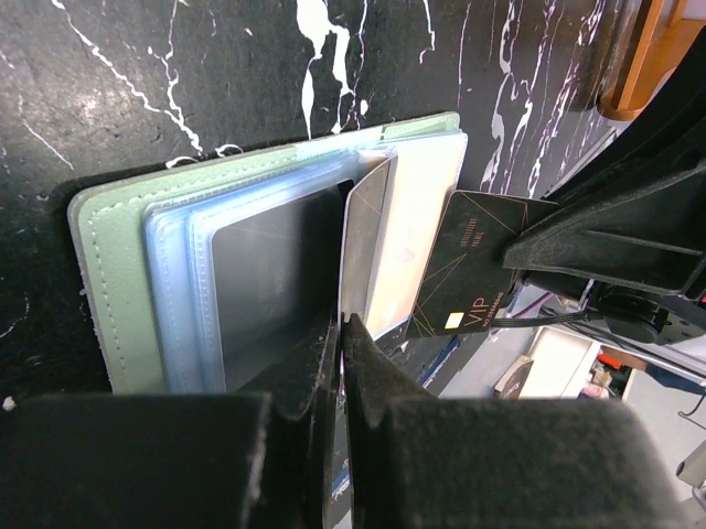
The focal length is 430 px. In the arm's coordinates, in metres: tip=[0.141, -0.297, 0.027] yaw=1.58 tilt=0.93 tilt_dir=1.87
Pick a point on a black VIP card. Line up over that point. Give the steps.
Black VIP card: at (467, 281)
Where the gripper would land: (312, 307)
Gap right in the picture ≈ 0.085 m
Gap up in the picture ≈ -0.029 m, ignoring height (the point only appears above the landing spot because of the viewpoint)
Picture right, in the arm's axes = (cos(yaw), sin(yaw)) = (cos(1.58), sin(1.58)) = (-0.009, 1.000)
Picture up, in the arm's axes = (-sin(yaw), cos(yaw)) = (-1.000, -0.009)
Move = gap right × picture right + gap up × picture up = 0.085 × (-0.009, 1.000) + (-0.029) × (-1.000, -0.009) = (0.028, 0.085) m
New position = tip + move = (0.141, -0.297) + (0.028, 0.085) = (0.169, -0.212) m
Distance to move = √(0.028² + 0.085²) = 0.089 m
Lined up to begin with (within 0.02 m)? 0.089 ≥ 0.02, so no
